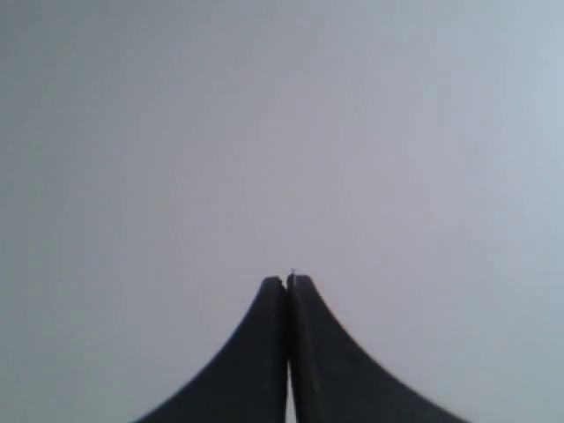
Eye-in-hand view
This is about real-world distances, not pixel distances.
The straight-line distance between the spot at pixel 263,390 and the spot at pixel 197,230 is 40.3cm.
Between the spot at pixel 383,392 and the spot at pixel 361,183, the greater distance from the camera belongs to the spot at pixel 361,183.
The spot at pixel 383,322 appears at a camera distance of 43.9cm.
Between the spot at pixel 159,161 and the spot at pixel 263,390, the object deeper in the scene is the spot at pixel 159,161.
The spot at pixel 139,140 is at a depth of 46.6cm.
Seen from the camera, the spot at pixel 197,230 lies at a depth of 46.1cm.
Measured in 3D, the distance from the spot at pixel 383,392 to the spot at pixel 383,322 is 39.7cm.
